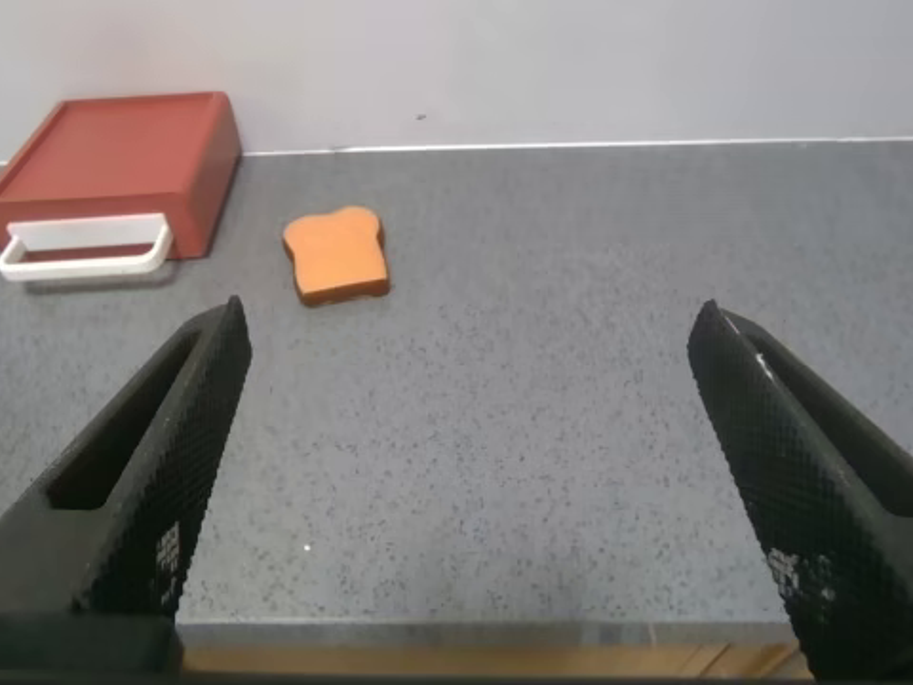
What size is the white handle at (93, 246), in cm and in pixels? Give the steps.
Physical size ≈ 15.6 cm
Edge pixels: (3, 252), (170, 242)
Apparent size = √((170 - 3)² + (252 - 242)²) = 167 px
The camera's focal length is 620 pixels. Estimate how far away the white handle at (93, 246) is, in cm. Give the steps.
Distance = focal length · physical size / apparent size = 620 · 15.6 / 167 = 57.9 cm
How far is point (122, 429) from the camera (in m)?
0.089
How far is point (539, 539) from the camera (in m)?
0.399
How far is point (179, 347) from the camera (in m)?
0.104
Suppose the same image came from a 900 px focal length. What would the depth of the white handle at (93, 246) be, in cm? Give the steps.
Distance = focal length · physical size / apparent size = 900 · 15.6 / 167 = 84.1 cm
